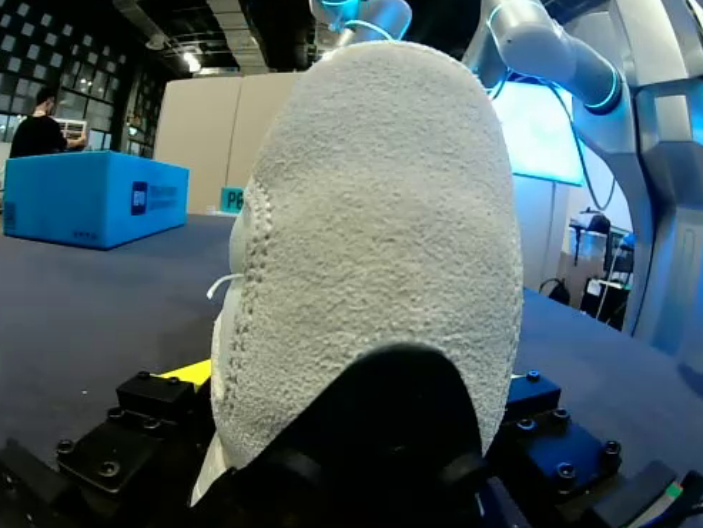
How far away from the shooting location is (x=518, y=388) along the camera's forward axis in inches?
3.35

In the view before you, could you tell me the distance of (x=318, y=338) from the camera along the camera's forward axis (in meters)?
0.06

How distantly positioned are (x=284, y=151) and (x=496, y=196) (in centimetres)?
5.6

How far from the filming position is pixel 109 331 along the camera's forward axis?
0.486 ft

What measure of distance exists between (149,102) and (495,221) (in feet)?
22.61

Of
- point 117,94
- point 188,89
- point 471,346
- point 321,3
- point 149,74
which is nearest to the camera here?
point 471,346

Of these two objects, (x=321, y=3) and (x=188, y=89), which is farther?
(x=188, y=89)

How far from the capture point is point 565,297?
214.7 cm

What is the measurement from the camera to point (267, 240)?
2.67 inches

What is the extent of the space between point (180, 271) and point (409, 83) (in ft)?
1.05

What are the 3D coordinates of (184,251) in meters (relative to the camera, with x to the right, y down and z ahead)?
(-0.245, -0.015, 0.396)

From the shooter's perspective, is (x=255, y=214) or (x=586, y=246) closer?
(x=255, y=214)

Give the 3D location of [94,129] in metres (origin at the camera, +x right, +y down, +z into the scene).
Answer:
(-4.849, -2.463, 3.702)

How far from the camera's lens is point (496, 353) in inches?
2.57

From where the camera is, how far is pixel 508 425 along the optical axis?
0.233 ft

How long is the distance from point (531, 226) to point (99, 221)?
108.93 inches

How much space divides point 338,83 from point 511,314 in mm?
75

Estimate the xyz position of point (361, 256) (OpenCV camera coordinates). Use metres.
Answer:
(0.002, -0.002, 0.064)

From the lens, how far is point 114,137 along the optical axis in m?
4.16

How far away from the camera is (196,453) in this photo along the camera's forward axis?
0.230 ft

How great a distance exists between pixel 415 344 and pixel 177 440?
0.07 metres

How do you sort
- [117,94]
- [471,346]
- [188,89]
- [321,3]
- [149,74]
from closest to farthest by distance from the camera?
[471,346]
[321,3]
[188,89]
[117,94]
[149,74]

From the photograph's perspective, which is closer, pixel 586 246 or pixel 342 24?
pixel 342 24
